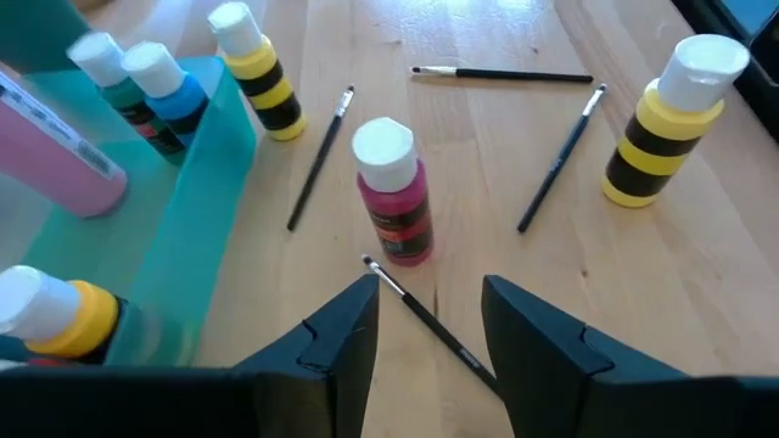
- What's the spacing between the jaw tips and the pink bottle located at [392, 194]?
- 0.080 metres.
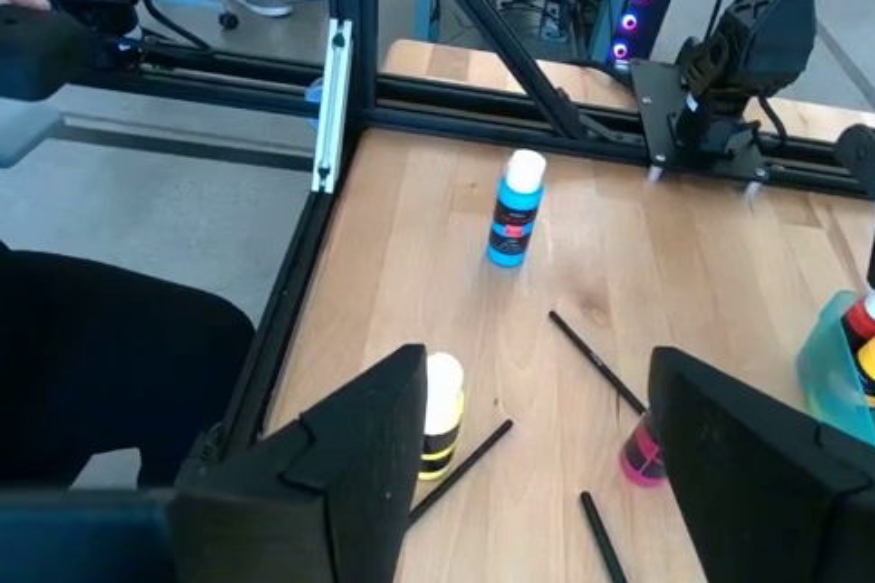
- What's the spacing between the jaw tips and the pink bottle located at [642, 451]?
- 0.282 metres.
